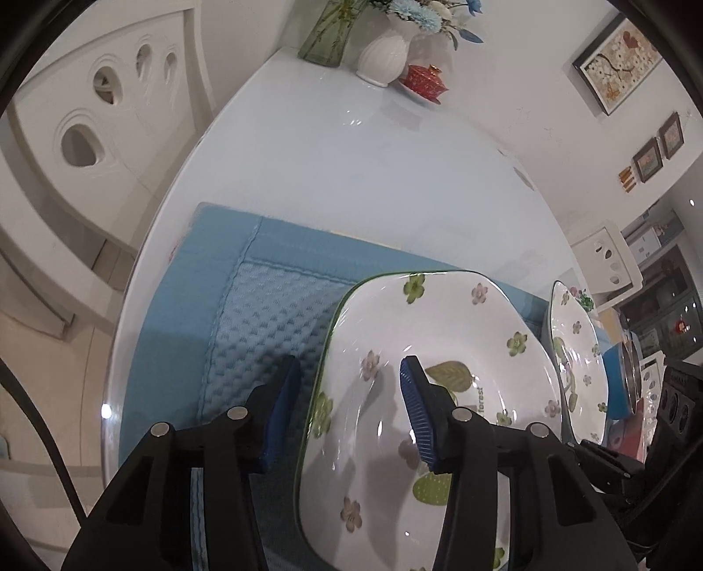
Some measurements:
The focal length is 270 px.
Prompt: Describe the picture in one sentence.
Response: A black gripper reaches over a floral-patterned plate on a blue mat on a white table, with vases, a red lidded cup and white chairs nearby.

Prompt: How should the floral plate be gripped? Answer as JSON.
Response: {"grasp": "pinch the rim", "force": "gentle", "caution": "may be breakable; keep it level"}

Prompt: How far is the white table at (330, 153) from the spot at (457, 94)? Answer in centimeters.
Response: 57.6 cm

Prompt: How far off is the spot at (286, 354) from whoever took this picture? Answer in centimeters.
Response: 12.0 cm

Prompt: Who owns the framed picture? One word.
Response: Unknown

